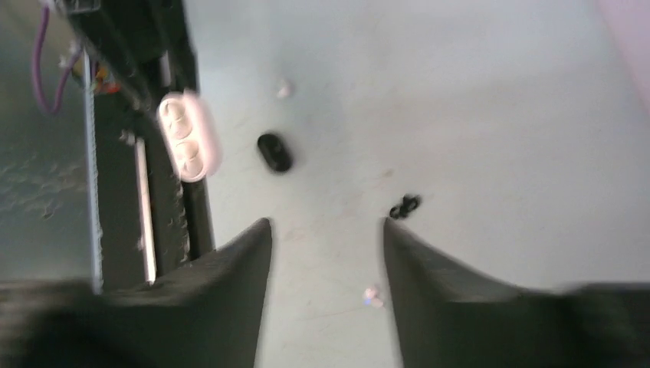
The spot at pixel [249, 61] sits 21.0 in from the camera.
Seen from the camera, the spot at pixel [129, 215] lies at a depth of 18.2 in.
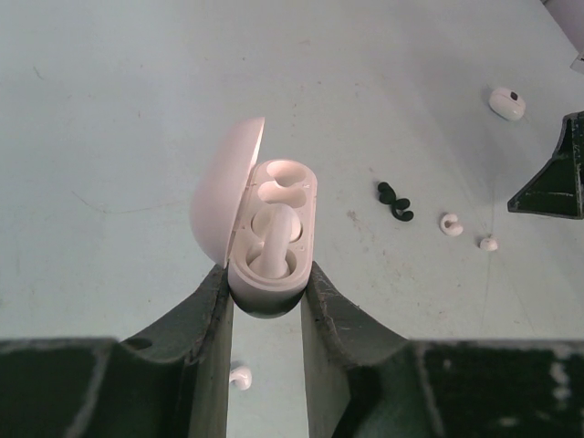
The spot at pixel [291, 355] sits 13.6 in from the camera.
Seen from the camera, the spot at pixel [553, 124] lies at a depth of 24.7 in.
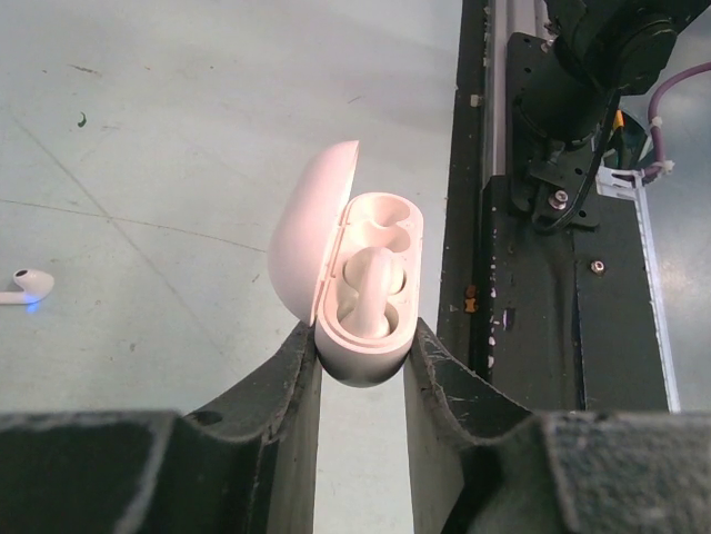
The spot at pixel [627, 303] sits 12.6 in from the camera.
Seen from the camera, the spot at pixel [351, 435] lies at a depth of 10.1 in.
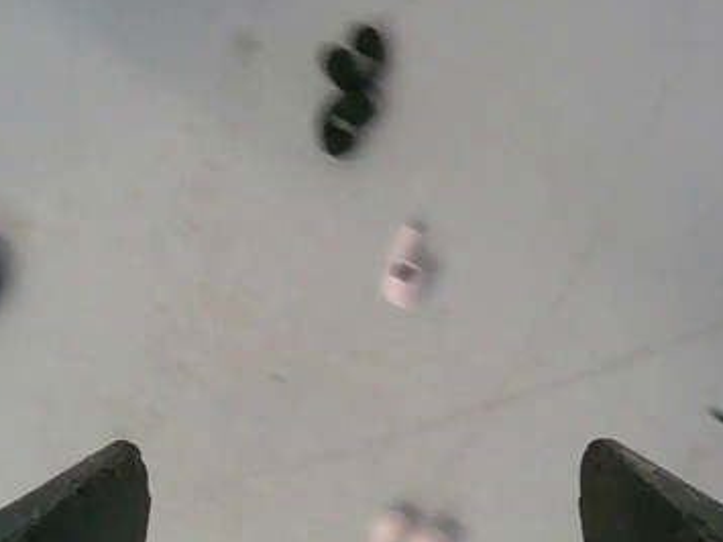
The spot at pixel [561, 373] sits 12.0 in from the camera.
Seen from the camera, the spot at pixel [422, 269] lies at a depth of 12.9 in.
